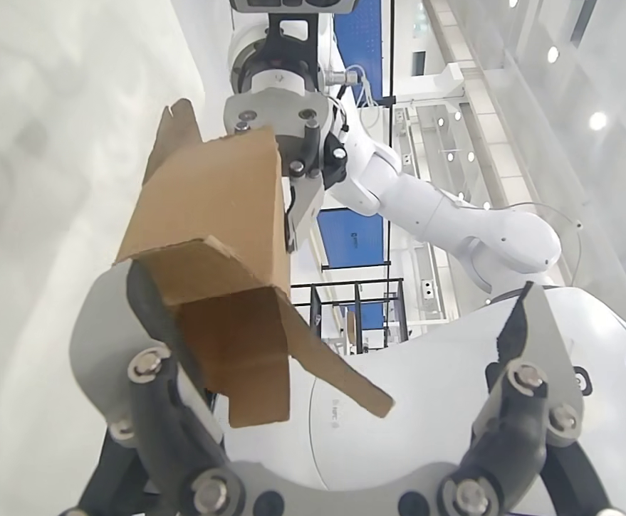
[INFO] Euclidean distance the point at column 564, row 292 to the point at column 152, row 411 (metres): 0.494
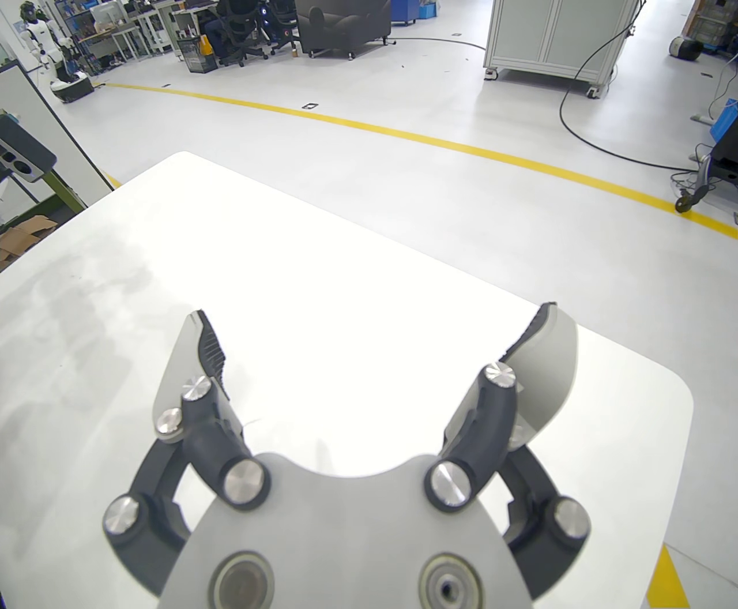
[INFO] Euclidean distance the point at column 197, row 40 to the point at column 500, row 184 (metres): 4.066
